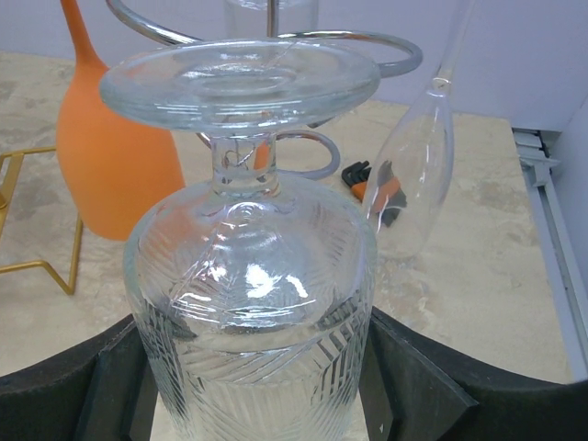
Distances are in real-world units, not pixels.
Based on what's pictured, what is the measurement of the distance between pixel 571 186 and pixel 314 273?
1.653 feet

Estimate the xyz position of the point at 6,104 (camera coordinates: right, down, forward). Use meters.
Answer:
(-0.382, -0.155, 0.502)

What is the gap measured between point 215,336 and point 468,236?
36.6cm

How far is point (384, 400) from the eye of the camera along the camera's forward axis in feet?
0.338

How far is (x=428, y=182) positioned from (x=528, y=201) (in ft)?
0.739

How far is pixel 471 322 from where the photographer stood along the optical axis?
33.9cm

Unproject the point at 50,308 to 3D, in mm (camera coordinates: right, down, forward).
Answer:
(-206, 74, 320)

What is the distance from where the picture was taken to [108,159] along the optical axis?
0.774 feet

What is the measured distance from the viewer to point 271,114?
7.7 cm

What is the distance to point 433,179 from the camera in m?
0.274

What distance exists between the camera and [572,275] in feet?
1.314

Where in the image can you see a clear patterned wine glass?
(250, 276)

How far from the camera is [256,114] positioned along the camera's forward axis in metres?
0.076

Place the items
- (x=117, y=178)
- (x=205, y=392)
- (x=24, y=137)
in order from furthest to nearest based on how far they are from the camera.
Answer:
(x=24, y=137) → (x=117, y=178) → (x=205, y=392)

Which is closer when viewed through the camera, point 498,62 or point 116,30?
point 498,62

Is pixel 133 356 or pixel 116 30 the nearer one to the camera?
pixel 133 356

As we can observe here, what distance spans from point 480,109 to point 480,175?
0.400ft

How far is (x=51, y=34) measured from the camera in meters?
0.559
